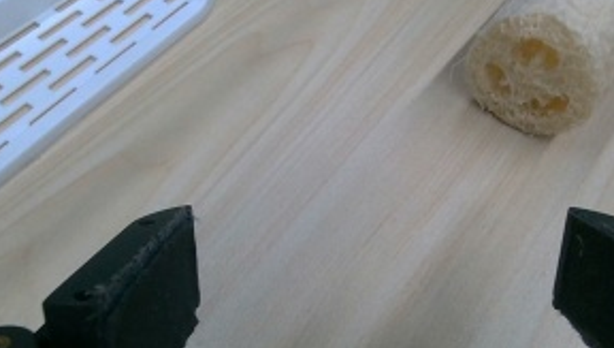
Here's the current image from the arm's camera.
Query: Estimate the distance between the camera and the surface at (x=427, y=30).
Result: The depth of the surface at (x=427, y=30) is 0.21 meters.
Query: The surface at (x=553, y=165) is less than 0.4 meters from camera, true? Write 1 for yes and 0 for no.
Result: 1
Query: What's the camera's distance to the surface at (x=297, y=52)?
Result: In camera coordinates, the surface at (x=297, y=52) has a depth of 0.20 meters.
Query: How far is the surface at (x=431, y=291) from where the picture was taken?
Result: The surface at (x=431, y=291) has a depth from the camera of 0.14 meters.
